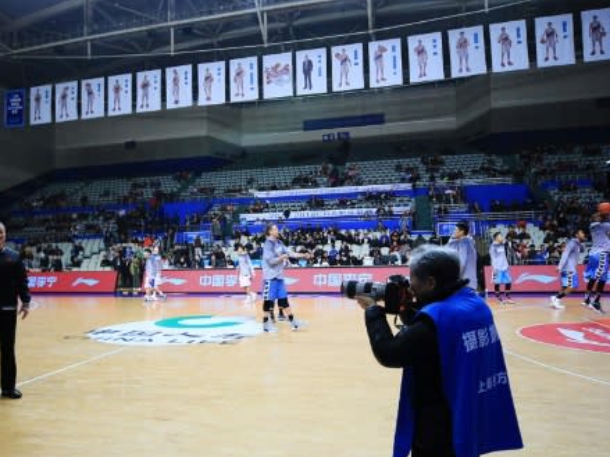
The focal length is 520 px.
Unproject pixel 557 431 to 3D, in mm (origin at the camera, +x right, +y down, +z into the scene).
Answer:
(1978, 1608, 4244)

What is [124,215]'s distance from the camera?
89.8 ft

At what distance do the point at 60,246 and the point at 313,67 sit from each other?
57.2 feet

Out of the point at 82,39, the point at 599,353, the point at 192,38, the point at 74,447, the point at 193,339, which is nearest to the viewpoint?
the point at 74,447

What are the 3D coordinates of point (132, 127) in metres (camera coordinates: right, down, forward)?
(-10.91, -6.37, 31.78)

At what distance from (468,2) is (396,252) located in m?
11.6

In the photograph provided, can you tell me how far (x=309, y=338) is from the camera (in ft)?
28.9

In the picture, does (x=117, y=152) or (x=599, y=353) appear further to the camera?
(x=117, y=152)

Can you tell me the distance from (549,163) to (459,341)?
28.2 metres

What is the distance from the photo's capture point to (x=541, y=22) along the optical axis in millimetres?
16411

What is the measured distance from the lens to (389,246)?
20991 mm

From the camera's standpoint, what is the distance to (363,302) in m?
2.34

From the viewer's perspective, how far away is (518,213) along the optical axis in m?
22.9

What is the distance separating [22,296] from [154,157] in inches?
1093

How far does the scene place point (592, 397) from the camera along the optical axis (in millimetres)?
5177

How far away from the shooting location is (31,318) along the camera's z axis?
11.7 metres

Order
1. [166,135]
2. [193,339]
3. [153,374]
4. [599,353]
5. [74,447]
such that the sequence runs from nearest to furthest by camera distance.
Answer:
[74,447], [153,374], [599,353], [193,339], [166,135]

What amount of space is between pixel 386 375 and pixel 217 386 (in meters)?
1.95

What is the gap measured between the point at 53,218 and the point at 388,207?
758 inches

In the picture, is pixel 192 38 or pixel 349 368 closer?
pixel 349 368

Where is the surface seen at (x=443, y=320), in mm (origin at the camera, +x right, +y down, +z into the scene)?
(507, 342, 1959)

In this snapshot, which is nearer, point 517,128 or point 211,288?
point 211,288

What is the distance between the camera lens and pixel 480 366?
2031 mm
